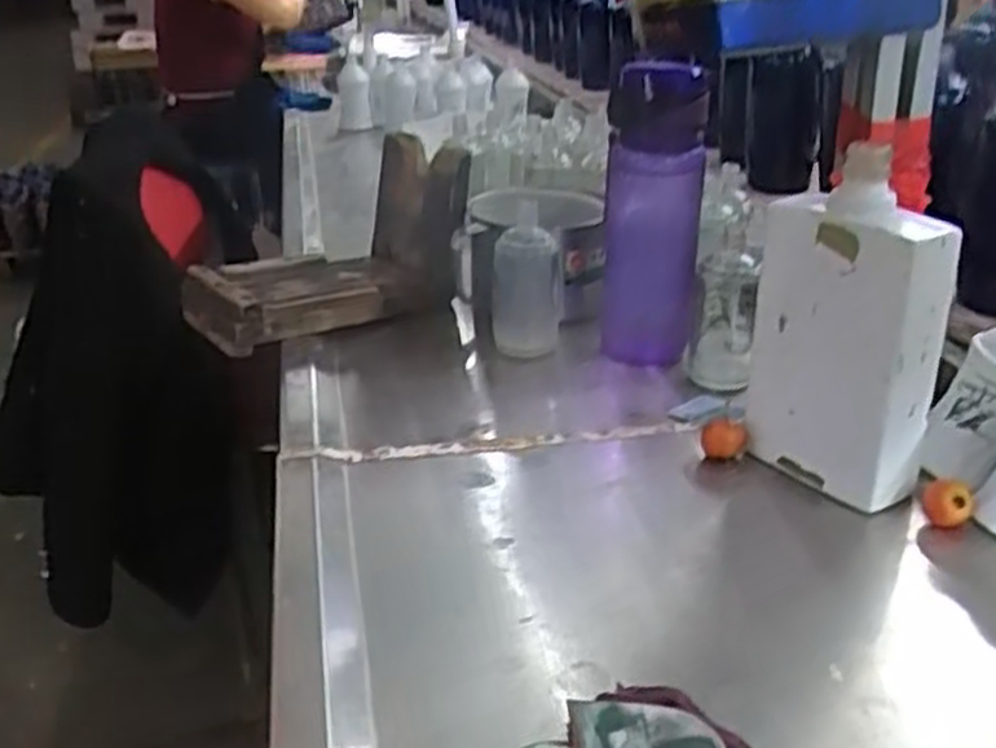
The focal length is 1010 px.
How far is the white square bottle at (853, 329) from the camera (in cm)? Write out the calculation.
Edge pixels: (876, 142), (832, 497)
True span ~ 22.2 cm
Span in pixels = sqrt((876 - 832)**2 + (497 - 142)**2) = 358 px
Distance from the camera = focal length * true span / span in pixels = 1010 * 22.2 / 358 = 62.6 cm
